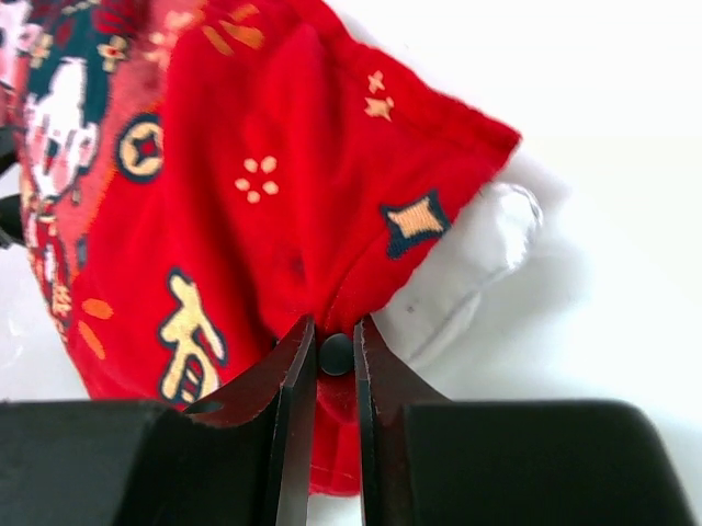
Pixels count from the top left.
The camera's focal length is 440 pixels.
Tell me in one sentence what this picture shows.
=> A dark two-fingered gripper is at a piece of red patterned fabric with a white lining, lying on a plain white surface.
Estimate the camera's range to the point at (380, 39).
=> 309 millimetres.
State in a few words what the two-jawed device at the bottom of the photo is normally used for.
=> Grasping and holding objects
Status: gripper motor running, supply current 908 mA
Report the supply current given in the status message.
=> 908 mA
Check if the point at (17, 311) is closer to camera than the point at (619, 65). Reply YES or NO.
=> NO
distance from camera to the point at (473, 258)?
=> I'd say 184 millimetres.
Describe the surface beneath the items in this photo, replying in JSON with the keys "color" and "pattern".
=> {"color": "white", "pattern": "plain"}
